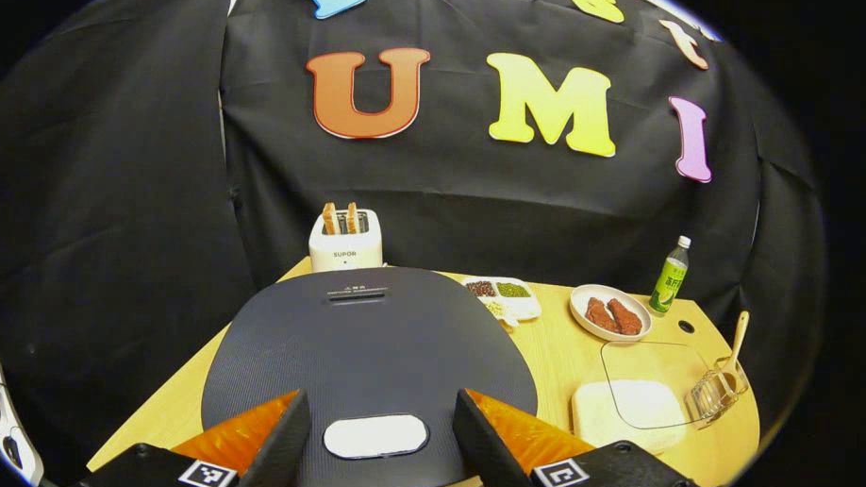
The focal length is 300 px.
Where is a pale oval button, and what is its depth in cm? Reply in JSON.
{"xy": [374, 436], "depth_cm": 12.8}
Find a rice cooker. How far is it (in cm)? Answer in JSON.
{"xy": [369, 378], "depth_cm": 16.4}
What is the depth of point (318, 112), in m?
0.69
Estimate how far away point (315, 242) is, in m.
0.50
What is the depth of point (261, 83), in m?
0.63
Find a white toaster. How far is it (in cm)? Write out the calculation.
Pixel: (344, 242)
Endpoints: (308, 242), (381, 237)
Apparent span = √((381 − 308)² + (242 − 237)²) = 73 px
Physical span ≈ 12.7 cm
Distance = focal length × physical span ÷ apparent span = 300 × 12.7 ÷ 73 = 52.2 cm
